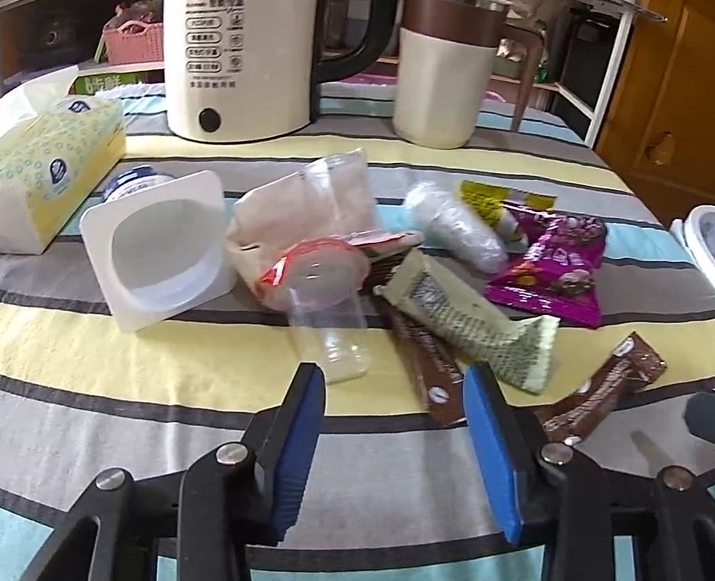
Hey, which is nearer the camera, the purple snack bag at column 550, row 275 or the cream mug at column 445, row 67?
purple snack bag
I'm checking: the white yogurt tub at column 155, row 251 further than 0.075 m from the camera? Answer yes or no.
yes
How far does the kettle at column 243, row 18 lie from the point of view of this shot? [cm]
24.9
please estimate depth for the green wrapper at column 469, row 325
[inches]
6.5
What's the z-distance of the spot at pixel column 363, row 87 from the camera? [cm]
44.4
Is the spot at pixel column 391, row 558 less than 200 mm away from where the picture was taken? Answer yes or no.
yes
